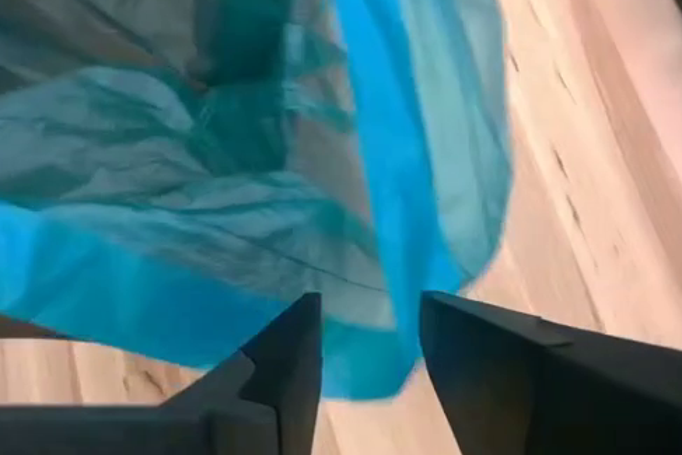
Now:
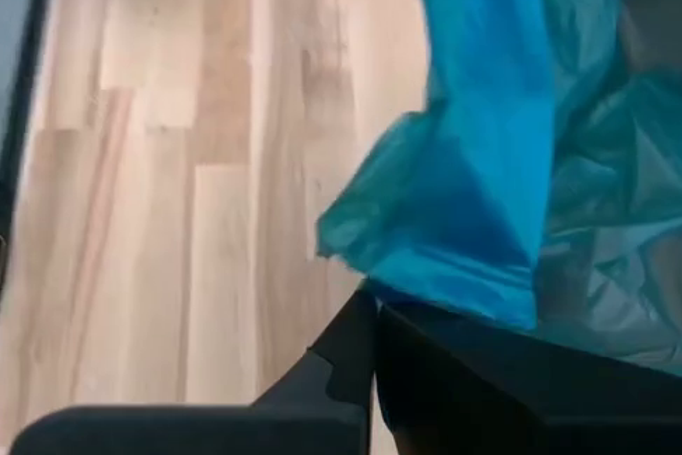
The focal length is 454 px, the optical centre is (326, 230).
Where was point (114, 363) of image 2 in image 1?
[24, 347]
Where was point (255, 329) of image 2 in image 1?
hidden
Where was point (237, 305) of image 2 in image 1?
hidden
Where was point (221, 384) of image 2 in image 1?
[95, 343]
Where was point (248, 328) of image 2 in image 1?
hidden
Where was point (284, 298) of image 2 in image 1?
hidden
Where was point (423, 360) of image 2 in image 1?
on the gripper
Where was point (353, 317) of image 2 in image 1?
on the gripper
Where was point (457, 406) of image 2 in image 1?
on the gripper
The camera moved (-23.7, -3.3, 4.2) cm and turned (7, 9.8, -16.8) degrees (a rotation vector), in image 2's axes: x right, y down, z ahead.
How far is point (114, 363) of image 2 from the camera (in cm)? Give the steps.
Same point in image 1: (24, 347)
Lens distortion: small
With the camera's turn undone = (24, 347) rotated by (-7, -9.8, 16.8) degrees = (-151, 307)
Disparity in x = -151 - 114 = -265 px
Pixels from centre = -151 - 326 = -477 px
Depth = (focal length × move right - pixels from centre × move ahead) / disparity = (454 × (-23.7) - (-477) × 4.2) / (-265) = (-10759.8 - (-2003.4)) / (-265) = -8756.4 / (-265) = 33.0 cm
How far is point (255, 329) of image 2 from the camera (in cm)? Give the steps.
Same point in image 1: hidden, so can't triangulate
Depth by eye ≈ 33.4 cm
